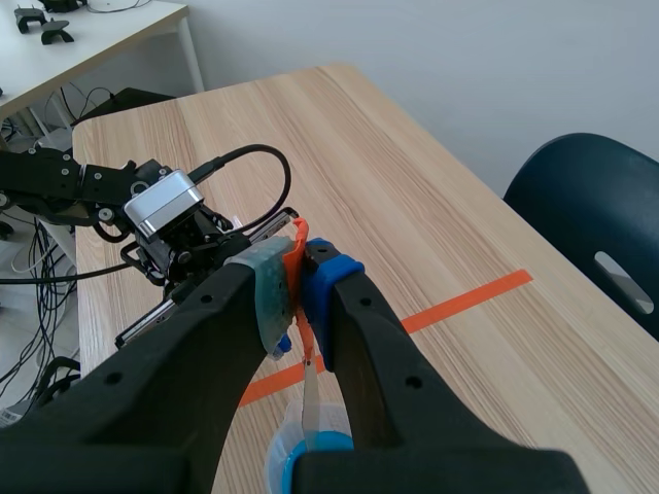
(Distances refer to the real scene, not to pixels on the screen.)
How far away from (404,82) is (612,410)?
3.008 feet

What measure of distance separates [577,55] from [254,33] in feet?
2.802

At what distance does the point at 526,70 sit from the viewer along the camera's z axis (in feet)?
3.022

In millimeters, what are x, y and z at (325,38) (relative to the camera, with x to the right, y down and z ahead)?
(-28, -567, 1098)

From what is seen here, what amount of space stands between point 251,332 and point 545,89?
3.434 ft

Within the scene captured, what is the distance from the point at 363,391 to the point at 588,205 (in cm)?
63.1

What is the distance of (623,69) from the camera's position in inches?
32.82

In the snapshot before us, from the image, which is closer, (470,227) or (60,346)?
(470,227)

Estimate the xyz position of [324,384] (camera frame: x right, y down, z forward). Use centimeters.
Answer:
(-1.2, 15.0, 43.3)

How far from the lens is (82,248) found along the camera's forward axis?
1.872ft

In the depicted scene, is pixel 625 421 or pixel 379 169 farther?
pixel 379 169

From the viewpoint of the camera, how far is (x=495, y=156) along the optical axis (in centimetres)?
111.0

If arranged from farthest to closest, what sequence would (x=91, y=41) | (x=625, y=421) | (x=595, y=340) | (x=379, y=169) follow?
(x=91, y=41) > (x=379, y=169) > (x=595, y=340) > (x=625, y=421)

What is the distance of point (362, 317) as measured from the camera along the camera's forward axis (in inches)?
3.33

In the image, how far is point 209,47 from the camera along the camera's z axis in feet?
4.237

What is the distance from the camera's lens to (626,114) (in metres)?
0.888

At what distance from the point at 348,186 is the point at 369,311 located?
1.864ft

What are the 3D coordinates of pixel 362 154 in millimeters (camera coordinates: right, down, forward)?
(46, -156, 698)

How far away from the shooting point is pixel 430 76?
1039 millimetres

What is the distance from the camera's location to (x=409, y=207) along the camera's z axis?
0.611 m

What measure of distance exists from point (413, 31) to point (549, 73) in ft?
1.092

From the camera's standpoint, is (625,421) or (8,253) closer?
(625,421)

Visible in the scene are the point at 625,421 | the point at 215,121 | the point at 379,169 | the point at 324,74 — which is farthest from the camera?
the point at 324,74
